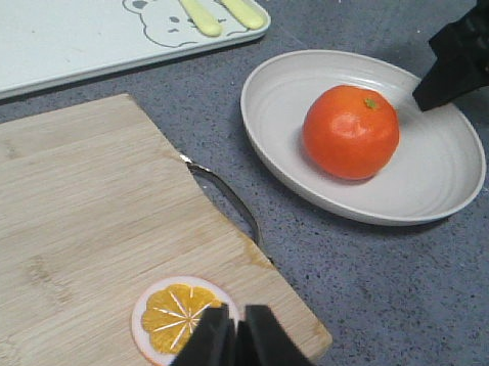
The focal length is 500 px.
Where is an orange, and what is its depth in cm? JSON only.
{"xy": [350, 132], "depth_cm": 34.9}
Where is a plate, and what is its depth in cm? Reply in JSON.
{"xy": [434, 174], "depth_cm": 41.5}
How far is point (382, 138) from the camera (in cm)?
34.9
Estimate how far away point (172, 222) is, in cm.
31.3
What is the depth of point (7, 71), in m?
0.39
